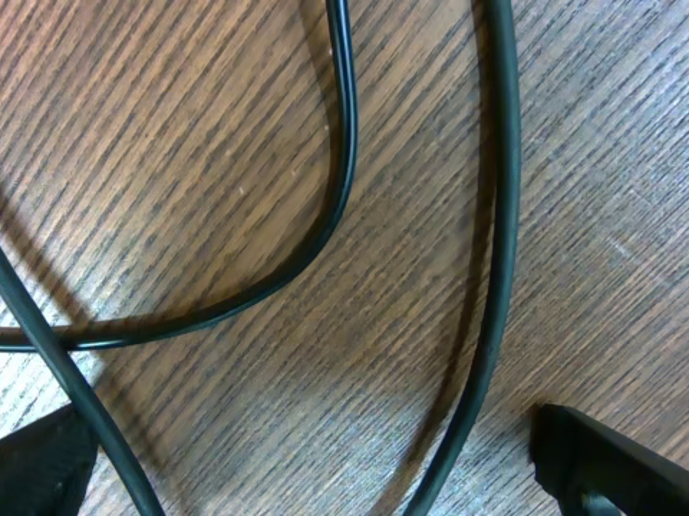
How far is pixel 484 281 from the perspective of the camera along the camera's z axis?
92 mm

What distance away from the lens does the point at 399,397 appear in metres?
0.097

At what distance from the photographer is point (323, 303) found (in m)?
0.093

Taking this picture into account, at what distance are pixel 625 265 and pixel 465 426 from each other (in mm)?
44

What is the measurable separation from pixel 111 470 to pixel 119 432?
12 mm

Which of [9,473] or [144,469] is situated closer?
[9,473]

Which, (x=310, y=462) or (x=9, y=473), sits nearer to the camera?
(x=9, y=473)

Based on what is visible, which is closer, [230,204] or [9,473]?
[9,473]

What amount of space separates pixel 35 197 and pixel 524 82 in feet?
0.310

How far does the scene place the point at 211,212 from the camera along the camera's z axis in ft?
0.290

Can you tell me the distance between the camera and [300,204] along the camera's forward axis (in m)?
0.088

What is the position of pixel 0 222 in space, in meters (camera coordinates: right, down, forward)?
(-0.068, -0.007, 0.088)

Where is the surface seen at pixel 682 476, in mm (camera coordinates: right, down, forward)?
(48, 31, 67)

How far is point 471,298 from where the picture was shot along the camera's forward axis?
0.093m

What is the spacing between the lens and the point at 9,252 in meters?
0.089

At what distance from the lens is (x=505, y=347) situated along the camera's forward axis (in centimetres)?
9.5

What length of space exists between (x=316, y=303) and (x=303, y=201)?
20 mm

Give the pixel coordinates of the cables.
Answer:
(498, 215)
